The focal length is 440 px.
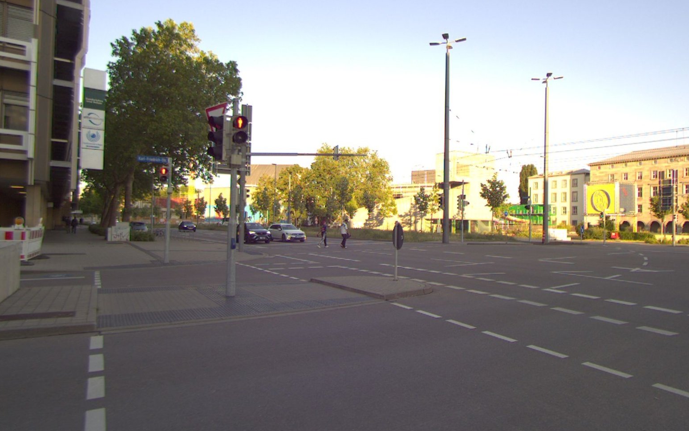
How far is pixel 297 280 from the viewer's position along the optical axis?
10022mm

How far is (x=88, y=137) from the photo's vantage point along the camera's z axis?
76.2 ft

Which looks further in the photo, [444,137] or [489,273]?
[444,137]

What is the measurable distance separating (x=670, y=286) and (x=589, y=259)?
675cm

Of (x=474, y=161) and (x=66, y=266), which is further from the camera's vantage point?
(x=474, y=161)

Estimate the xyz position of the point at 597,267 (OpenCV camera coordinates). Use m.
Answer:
(7.87, 1.55, 13.58)

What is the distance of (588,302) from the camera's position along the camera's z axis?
784 centimetres

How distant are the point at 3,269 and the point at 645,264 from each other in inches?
686

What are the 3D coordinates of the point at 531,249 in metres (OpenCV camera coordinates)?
(9.26, 1.61, 21.60)

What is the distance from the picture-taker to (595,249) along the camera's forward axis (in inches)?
859

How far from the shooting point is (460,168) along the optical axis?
72830 mm

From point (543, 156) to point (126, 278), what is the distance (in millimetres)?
37579

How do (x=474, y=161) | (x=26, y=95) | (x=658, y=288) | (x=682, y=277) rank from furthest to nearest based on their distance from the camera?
1. (x=474, y=161)
2. (x=26, y=95)
3. (x=682, y=277)
4. (x=658, y=288)

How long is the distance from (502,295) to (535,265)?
6519 mm

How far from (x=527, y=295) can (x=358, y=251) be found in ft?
41.3

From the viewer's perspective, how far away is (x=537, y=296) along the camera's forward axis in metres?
8.29

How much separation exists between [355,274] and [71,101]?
794 inches

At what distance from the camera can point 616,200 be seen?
2564 inches

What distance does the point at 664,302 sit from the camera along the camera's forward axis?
26.0ft

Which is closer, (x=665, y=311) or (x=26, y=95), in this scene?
(x=665, y=311)

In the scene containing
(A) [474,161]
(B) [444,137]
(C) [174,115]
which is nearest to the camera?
(C) [174,115]

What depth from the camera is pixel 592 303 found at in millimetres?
7633

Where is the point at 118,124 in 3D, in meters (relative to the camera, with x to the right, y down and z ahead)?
(-18.14, -7.01, 35.34)
